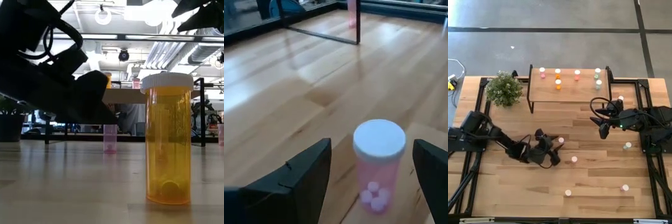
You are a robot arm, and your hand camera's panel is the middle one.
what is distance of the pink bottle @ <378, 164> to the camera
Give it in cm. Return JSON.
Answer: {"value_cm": 9.2}
